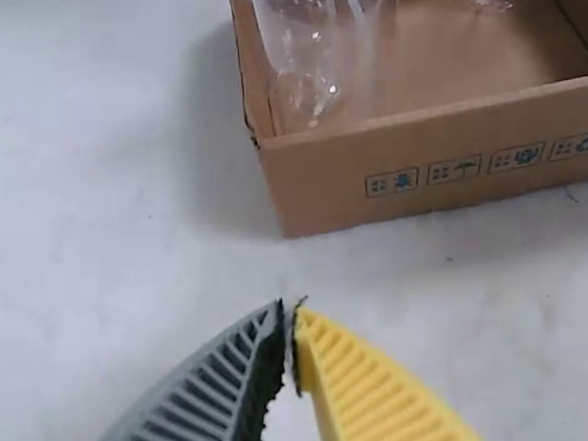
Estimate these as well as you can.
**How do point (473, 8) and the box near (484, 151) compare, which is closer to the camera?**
The box near (484, 151)

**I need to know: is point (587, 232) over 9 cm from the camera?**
Yes

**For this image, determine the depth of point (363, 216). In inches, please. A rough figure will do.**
8 in

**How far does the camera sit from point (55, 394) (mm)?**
195 mm

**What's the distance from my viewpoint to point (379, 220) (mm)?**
211 mm

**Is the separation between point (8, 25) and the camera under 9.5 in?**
No

